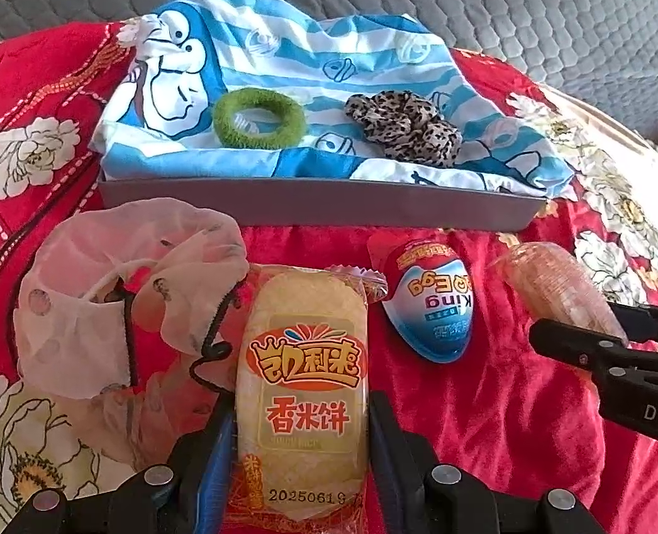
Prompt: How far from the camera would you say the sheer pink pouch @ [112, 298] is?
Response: 3.9 in

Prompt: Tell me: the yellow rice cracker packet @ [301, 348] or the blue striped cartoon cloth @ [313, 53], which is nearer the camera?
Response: the yellow rice cracker packet

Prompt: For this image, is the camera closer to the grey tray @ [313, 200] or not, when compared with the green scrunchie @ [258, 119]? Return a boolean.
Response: true

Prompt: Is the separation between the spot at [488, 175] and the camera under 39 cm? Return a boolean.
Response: true

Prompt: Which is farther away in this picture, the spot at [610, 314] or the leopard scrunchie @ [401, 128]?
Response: the leopard scrunchie @ [401, 128]

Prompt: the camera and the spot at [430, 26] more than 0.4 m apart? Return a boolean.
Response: true

